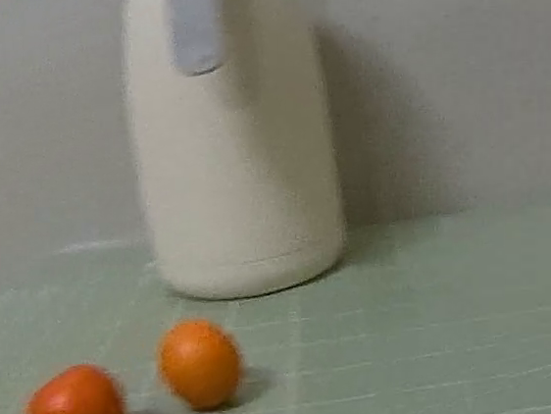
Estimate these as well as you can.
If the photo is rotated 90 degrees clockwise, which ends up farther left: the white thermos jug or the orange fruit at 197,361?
the orange fruit
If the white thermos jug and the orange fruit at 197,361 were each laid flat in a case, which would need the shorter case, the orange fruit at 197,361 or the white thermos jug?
the orange fruit
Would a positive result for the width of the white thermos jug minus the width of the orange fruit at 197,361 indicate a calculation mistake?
no
